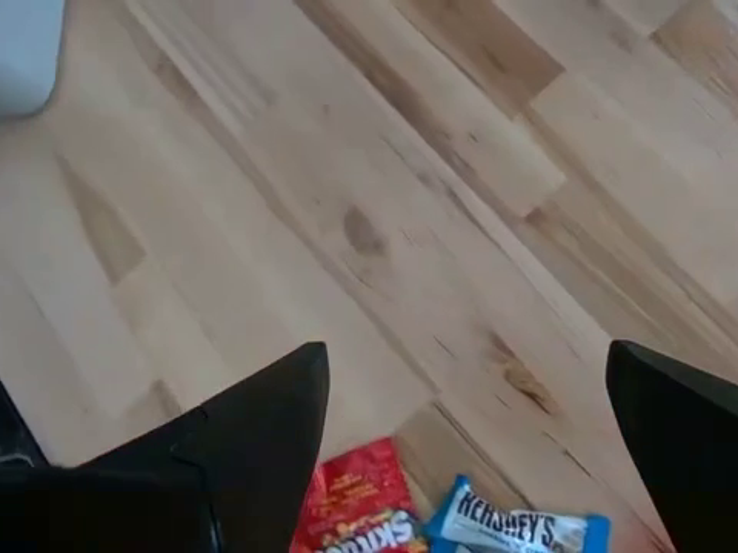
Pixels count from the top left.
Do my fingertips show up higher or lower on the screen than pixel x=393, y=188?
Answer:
The fingertips are lower in the shot.
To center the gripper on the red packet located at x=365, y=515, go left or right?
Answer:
Left.
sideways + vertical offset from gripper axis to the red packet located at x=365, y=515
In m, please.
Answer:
You'd move 0.045 m left and 0.161 m down.
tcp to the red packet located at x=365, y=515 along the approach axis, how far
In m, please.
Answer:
Around 0.112 m to go.
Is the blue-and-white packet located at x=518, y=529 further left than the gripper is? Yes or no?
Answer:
No
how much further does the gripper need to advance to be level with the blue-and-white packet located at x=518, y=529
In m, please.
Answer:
0.092 m ahead.
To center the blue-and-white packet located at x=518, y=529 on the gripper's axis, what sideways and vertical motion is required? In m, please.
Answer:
Move 0.035 m right and 0.150 m down.
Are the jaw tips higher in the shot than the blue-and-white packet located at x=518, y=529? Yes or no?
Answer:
Yes.
